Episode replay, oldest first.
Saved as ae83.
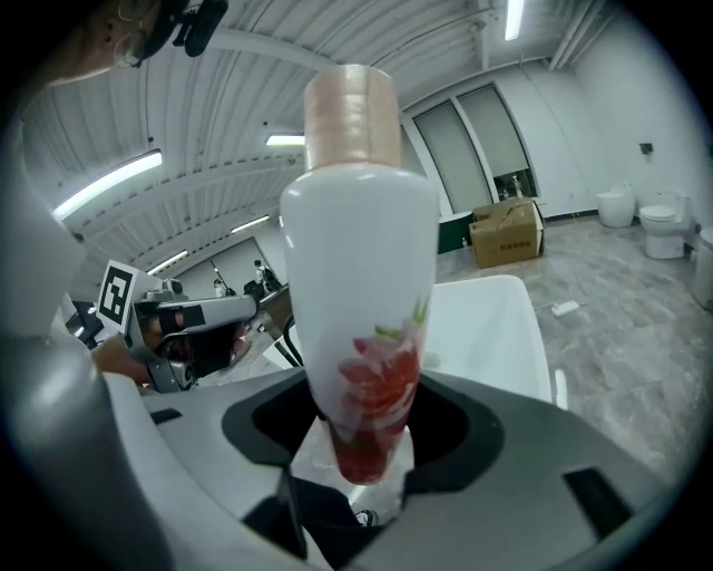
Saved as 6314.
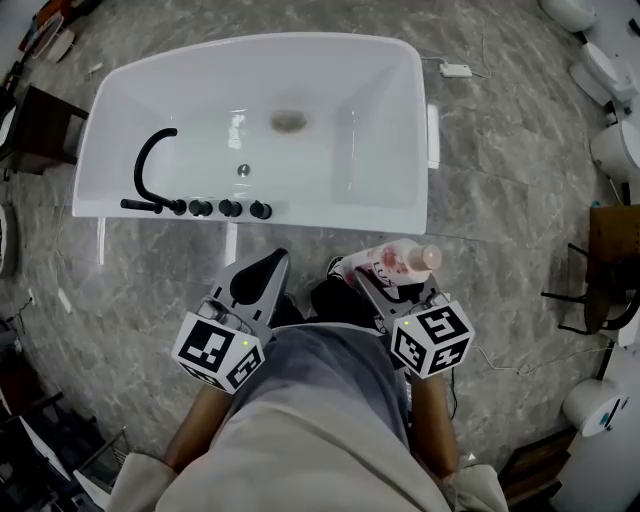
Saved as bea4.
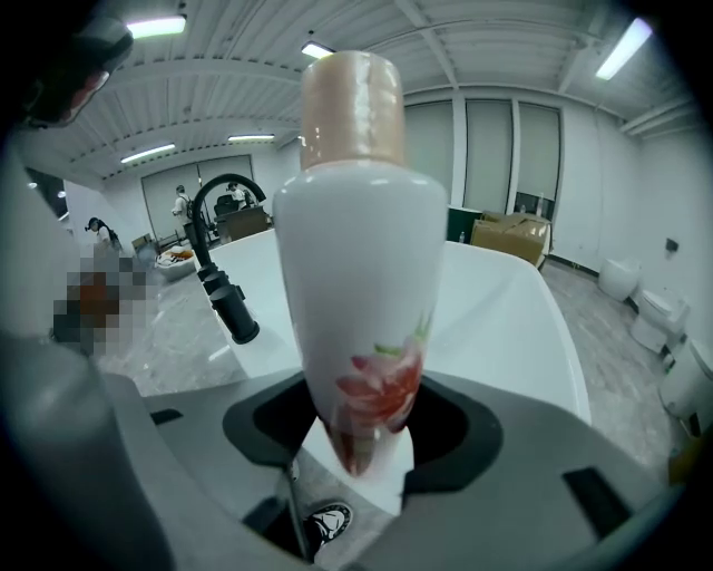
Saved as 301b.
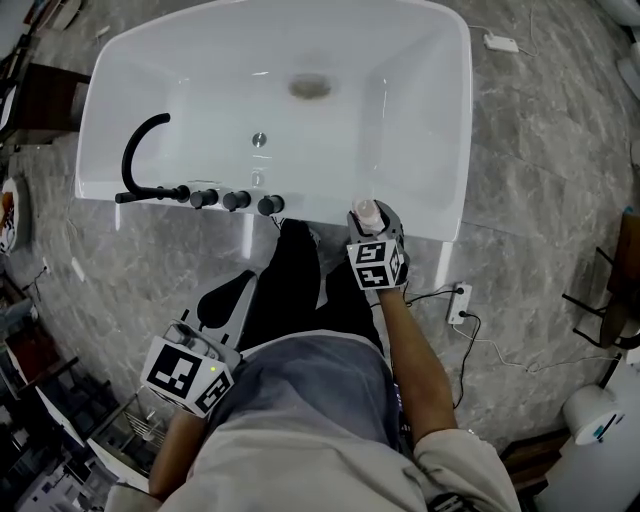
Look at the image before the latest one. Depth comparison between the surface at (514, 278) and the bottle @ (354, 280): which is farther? the surface at (514, 278)
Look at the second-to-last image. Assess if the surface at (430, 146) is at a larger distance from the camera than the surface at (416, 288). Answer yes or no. yes
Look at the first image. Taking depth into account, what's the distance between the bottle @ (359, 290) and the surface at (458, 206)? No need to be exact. 4.1 metres
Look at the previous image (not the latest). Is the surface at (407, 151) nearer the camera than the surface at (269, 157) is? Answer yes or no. yes
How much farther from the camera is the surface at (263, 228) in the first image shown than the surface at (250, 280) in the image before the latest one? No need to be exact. 5.0 metres
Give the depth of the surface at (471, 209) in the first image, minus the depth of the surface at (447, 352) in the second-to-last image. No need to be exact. 2.3 metres
